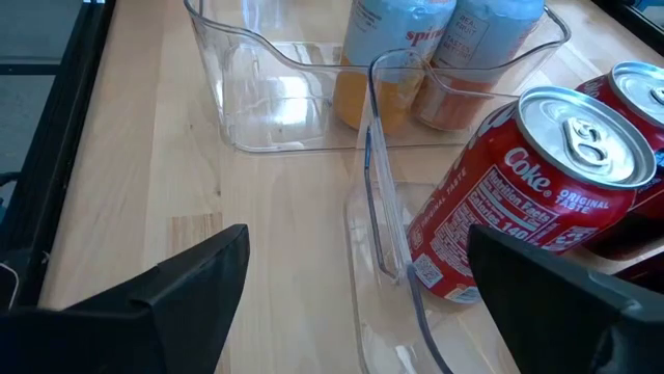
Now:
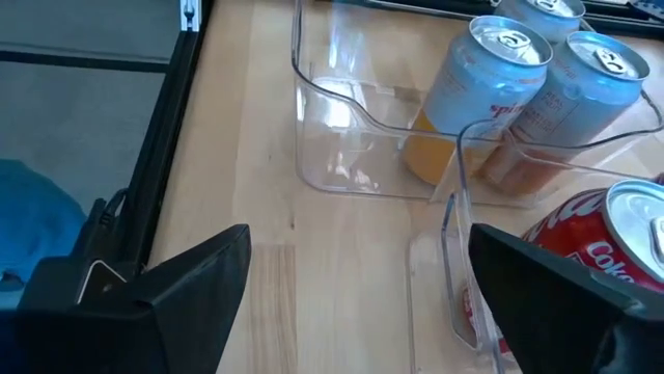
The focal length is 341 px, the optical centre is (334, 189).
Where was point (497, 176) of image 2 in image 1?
[428, 115]
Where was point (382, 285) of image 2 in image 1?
[319, 241]
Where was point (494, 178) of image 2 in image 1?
[426, 117]
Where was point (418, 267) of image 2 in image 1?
[357, 219]
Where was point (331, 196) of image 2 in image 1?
[260, 158]
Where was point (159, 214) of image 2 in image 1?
[62, 197]
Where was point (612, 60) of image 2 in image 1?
out of view
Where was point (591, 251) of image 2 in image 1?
[508, 160]
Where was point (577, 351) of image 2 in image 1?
on the gripper
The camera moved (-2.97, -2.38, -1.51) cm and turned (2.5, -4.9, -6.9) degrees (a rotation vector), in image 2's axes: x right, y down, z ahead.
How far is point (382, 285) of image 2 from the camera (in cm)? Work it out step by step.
Match in image 1: (319, 241)
Lens distortion: small
With the camera's turn undone = (319, 241) rotated by (-2.5, 4.9, 6.9) degrees = (341, 256)
Disparity in x = 341 - 382 = -41 px
Pixels from centre = 341 - 334 = 7 px
Depth = (focal length × move right - pixels from centre × move ahead) / disparity = (341 × (-2.97) - 7 × (-1.51)) / (-41) = (-1012.77 - (-10.57)) / (-41) = -1002.2 / (-41) = 24.4 cm
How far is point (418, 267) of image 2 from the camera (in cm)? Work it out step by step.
Match in image 1: (357, 219)
Lens distortion: small
With the camera's turn undone = (357, 219) rotated by (-2.5, 4.9, 6.9) degrees = (382, 239)
Disparity in x = 382 - 418 = -36 px
Pixels from centre = 382 - 334 = 48 px
Depth = (focal length × move right - pixels from centre × move ahead) / disparity = (341 × (-2.97) - 48 × (-1.51)) / (-36) = (-1012.77 - (-72.48)) / (-36) = -940.29 / (-36) = 26.1 cm
